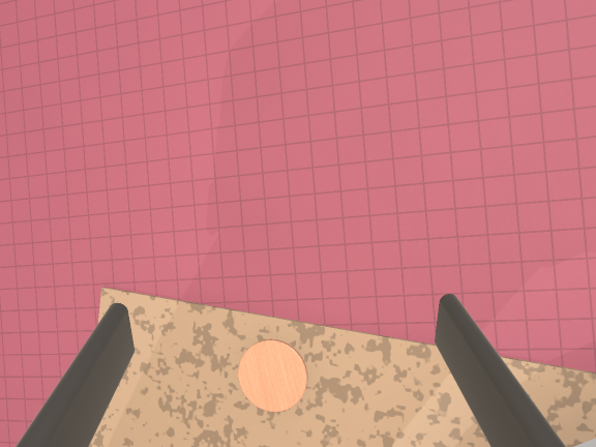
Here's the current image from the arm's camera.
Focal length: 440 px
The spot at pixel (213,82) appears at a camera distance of 15cm.
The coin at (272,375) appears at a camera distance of 14cm.
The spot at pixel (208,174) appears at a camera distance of 15cm.
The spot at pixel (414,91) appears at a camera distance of 13cm.
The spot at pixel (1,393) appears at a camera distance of 17cm.
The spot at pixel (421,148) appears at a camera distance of 13cm.
